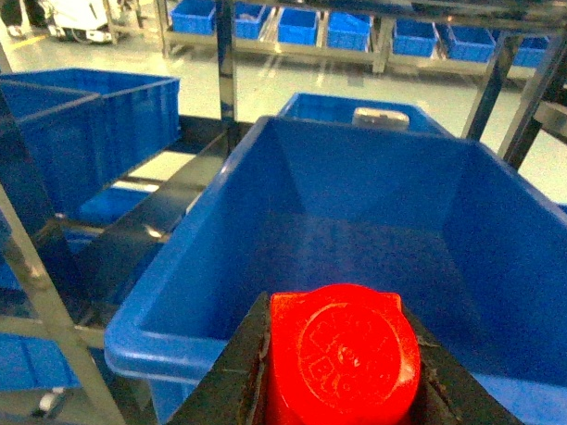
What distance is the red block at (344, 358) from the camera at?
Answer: 6.9 cm
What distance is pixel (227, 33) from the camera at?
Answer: 91.7 cm
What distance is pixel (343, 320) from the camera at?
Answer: 7.4 cm
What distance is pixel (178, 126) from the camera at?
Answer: 107.3 cm
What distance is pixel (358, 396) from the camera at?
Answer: 6.4 cm
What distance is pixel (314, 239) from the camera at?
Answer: 60.8 cm
